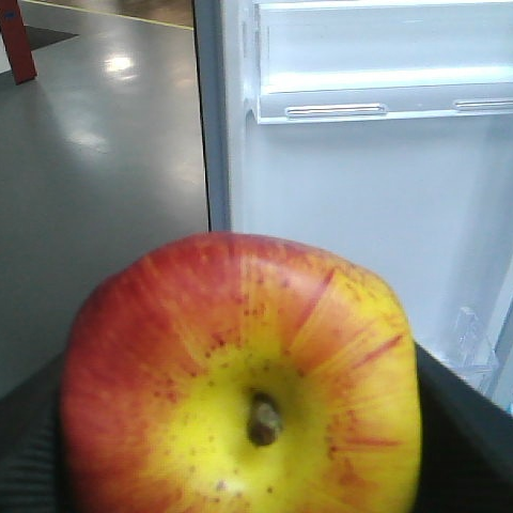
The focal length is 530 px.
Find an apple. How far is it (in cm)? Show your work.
Pixel: (243, 364)
Endpoints: (64, 372), (416, 372)
Size in pixels = 416 - 64 = 352 px
Real size ≈ 5.9 cm
Depth = focal length × real size / size in pixels = 530 × 5.9 / 352 = 8.9 cm
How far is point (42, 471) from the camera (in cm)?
7.7
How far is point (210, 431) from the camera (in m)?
0.086
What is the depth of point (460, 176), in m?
0.548
